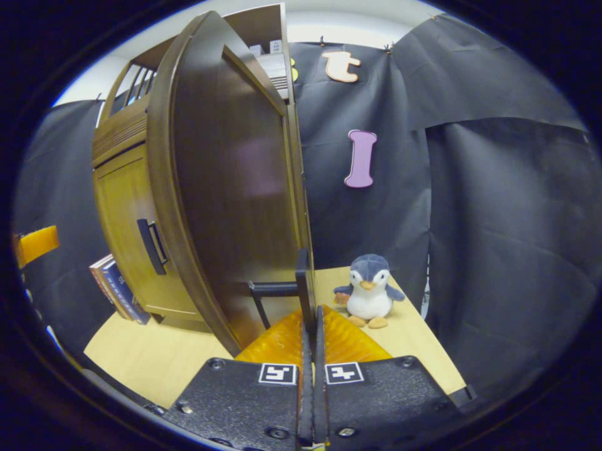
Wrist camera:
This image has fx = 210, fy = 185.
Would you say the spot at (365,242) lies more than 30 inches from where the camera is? yep
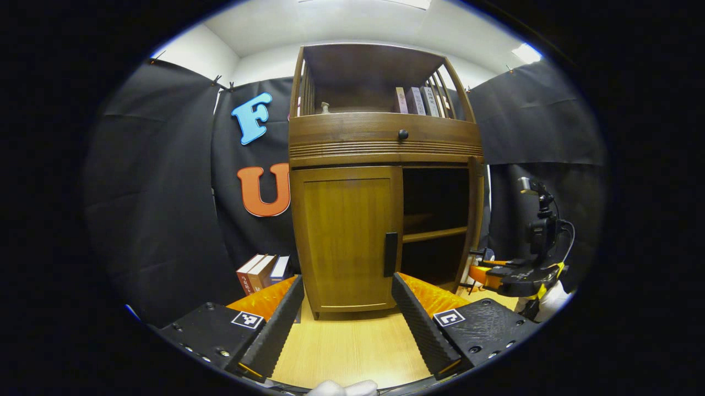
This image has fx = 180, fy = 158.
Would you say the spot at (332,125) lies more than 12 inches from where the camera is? yep
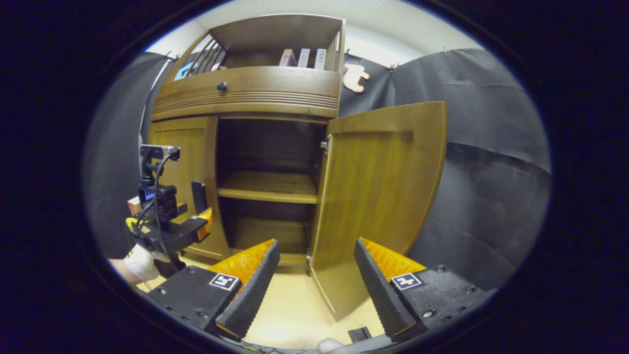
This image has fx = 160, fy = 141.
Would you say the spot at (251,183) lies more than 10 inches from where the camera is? yep
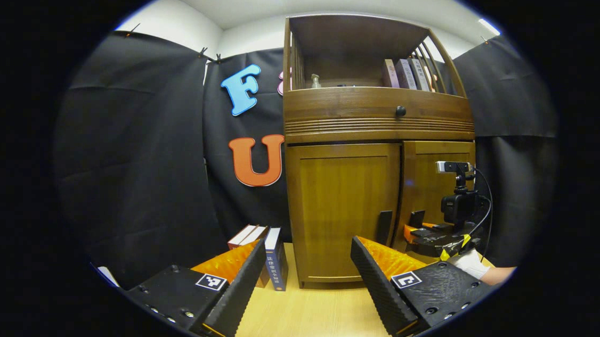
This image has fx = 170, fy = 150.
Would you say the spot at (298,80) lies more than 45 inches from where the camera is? nope
